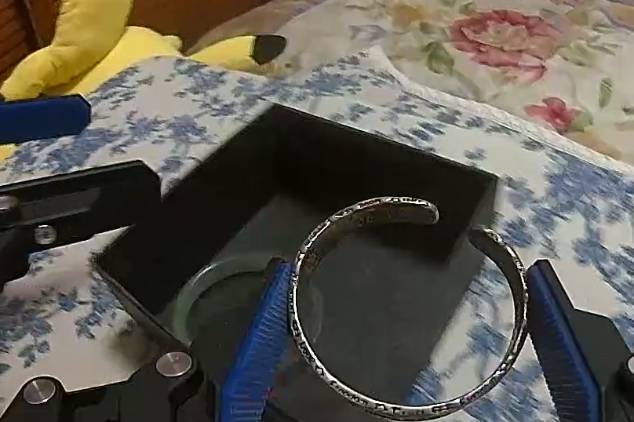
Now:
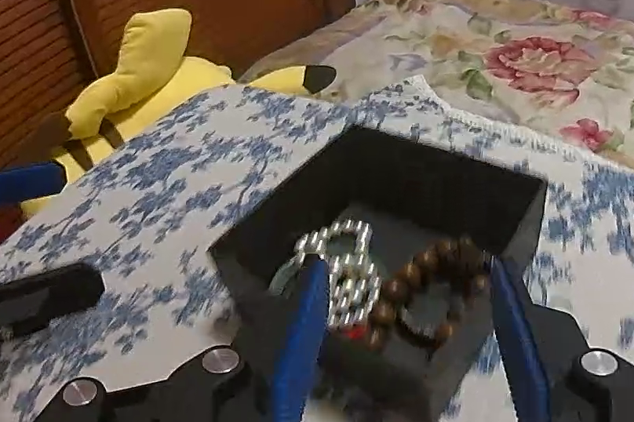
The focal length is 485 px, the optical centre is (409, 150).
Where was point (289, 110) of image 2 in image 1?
[220, 86]
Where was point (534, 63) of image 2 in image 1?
[500, 37]
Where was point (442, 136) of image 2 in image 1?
[387, 117]
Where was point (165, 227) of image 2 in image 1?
hidden
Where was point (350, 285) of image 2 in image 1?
hidden
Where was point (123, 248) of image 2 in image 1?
hidden
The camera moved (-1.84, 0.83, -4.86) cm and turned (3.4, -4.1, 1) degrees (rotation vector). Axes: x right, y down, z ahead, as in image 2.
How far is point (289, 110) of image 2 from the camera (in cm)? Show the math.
Match in image 1: (220, 86)
Lens distortion: too large to triangulate
Estimated depth ≈ 43.6 cm
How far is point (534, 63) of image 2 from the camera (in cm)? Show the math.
Match in image 1: (500, 37)
Lens distortion: small
Corrected for the turn = (500, 37) rotated by (-3.4, 4.1, -1) degrees = (533, 64)
Shift in x = 533 - 534 = -1 px, too small to triangulate
Estimated depth ≈ 107.9 cm
